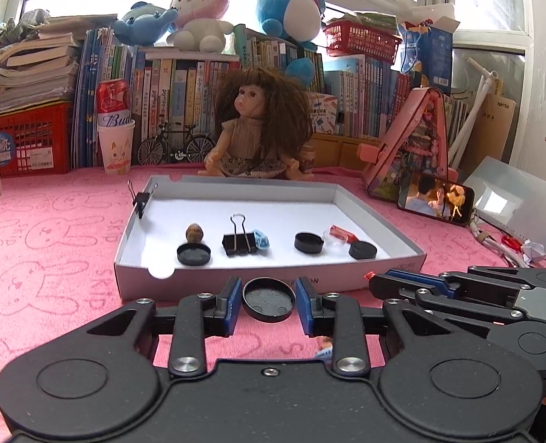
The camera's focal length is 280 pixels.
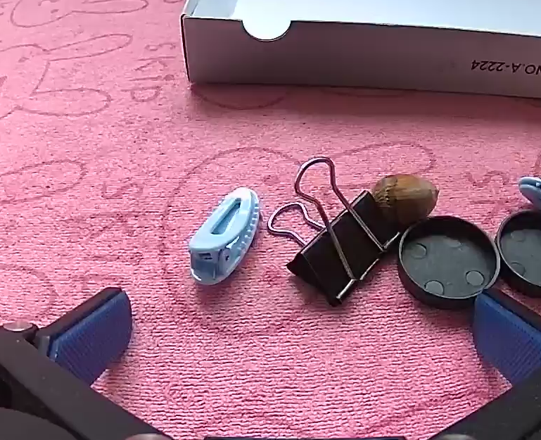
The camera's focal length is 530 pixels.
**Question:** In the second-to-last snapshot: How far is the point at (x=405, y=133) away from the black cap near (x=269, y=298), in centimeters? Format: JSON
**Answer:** {"value_cm": 45.9}

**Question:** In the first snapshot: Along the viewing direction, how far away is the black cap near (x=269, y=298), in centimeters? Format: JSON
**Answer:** {"value_cm": 15.3}

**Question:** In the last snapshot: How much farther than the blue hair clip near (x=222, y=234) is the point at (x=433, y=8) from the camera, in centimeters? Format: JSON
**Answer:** {"value_cm": 11.8}

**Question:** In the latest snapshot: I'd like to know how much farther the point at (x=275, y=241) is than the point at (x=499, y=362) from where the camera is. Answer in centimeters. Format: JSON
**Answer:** {"value_cm": 5.5}

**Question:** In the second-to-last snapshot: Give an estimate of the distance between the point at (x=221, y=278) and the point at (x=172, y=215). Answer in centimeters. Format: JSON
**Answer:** {"value_cm": 17.0}

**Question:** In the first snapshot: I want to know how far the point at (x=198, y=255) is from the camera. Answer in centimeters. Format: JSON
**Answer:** {"value_cm": 26.4}

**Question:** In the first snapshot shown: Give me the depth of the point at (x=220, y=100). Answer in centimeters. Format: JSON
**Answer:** {"value_cm": 51.8}

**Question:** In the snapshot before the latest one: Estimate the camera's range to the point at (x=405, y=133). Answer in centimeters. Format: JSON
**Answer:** {"value_cm": 47.3}

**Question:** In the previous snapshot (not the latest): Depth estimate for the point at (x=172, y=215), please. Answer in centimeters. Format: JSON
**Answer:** {"value_cm": 34.4}

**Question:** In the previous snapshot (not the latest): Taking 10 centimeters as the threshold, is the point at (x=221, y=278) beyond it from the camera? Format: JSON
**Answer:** {"value": true}

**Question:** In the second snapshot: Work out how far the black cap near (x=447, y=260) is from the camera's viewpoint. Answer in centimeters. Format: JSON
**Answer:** {"value_cm": 16.5}

